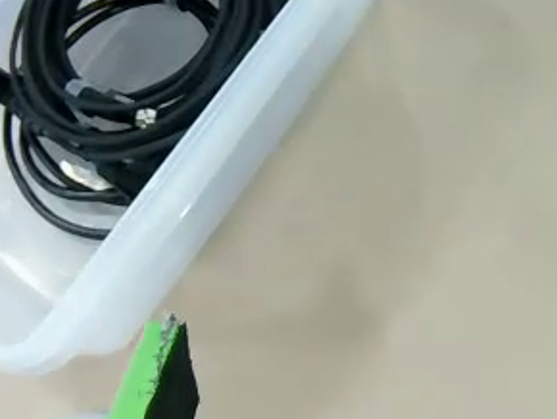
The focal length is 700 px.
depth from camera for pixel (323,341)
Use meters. 0.366
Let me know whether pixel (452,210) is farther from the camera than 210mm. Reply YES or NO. YES
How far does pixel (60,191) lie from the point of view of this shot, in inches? 15.4
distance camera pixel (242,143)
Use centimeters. 35.6
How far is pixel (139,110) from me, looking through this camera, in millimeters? 352
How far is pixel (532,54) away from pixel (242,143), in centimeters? 18.4
